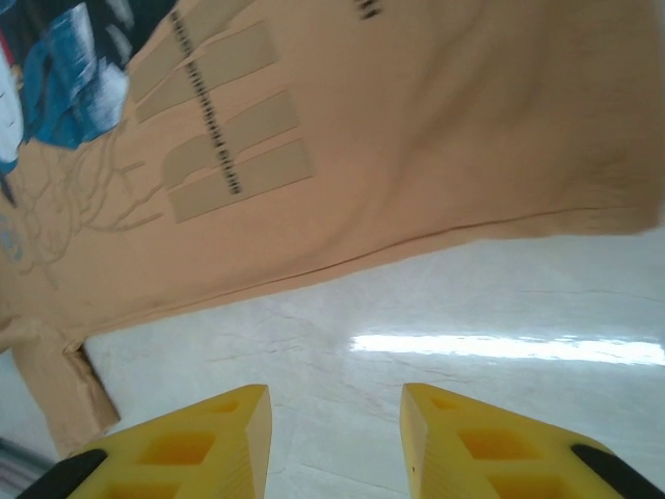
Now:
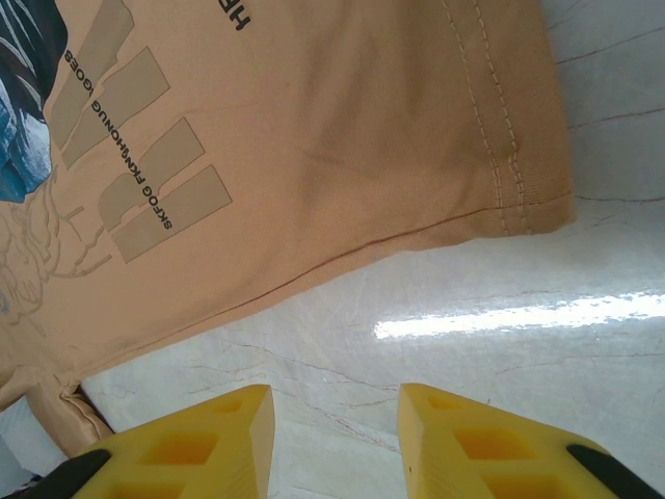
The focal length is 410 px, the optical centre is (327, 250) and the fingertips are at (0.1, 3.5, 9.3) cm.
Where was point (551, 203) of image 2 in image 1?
[644, 208]
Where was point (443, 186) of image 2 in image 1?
[539, 184]
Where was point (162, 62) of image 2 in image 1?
[277, 36]
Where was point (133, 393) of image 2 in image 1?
[144, 356]
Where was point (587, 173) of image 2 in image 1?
out of view
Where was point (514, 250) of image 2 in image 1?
[597, 247]
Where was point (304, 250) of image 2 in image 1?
[382, 228]
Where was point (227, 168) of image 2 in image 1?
[317, 143]
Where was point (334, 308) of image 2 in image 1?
[394, 287]
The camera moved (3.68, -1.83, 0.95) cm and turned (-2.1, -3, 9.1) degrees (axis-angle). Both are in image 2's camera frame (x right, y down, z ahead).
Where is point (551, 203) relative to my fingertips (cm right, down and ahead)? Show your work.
Same point in image 1: (644, 208)
Lens distortion: small
With the camera's turn undone = (644, 208) rotated by (2.1, 3, -9.1) degrees = (669, 137)
Disparity in x = 669 − 551 = 118 px
Pixels from centre = 669 − 327 = 342 px
Depth = (focal length × move right − pixels from centre × move ahead) / disparity = (410 × 3.68 − 342 × 0.95) / 118 = (1508.8 − 324.9) / 118 = 1183.9 / 118 = 10.0 cm
Right of the camera = (x − centre x) × depth / focal length = (551 − 327) × 10.0 / 410 = 5.5 cm
Down from the camera = (y − centre y) × depth / focal length = (203 − 250) × 10.0 / 410 = -1.1 cm
Offset = (right, down, depth) − fingertips = (5.5, -1.1, 10.0) − (0.1, 3.5, 9.3) = (5.4, -4.6, 0.7) cm
Between the fingers? no
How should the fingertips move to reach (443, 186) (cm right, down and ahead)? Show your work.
Same point in image 1: (539, 184)
Lens distortion: small
With the camera's turn undone = (539, 184) rotated by (2.1, 3, -9.1) degrees = (554, 131)
Disparity in x = 554 − 443 = 111 px
Pixels from centre = 554 − 327 = 227 px
Depth = (focal length × move right − pixels from centre × move ahead) / disparity = (410 × 3.68 − 227 × 0.95) / 111 = (1508.8 − 215.65) / 111 = 1293.15 / 111 = 11.7 cm
Right of the camera = (x − centre x) × depth / focal length = (443 − 327) × 11.7 / 410 = 3.3 cm
Down from the camera = (y − centre y) × depth / focal length = (186 − 250) × 11.7 / 410 = -1.8 cm
Offset = (right, down, depth) − fingertips = (3.3, -1.8, 11.7) − (0.1, 3.5, 9.3) = (3.2, -5.3, 2.4) cm
Between the fingers? no
